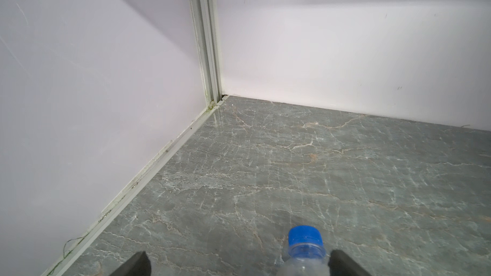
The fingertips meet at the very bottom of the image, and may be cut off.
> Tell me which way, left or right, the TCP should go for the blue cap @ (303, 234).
right
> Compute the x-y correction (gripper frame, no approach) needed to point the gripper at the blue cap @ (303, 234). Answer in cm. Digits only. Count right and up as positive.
[6.2, -4.2]
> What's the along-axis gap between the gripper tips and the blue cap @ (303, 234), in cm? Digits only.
5.6
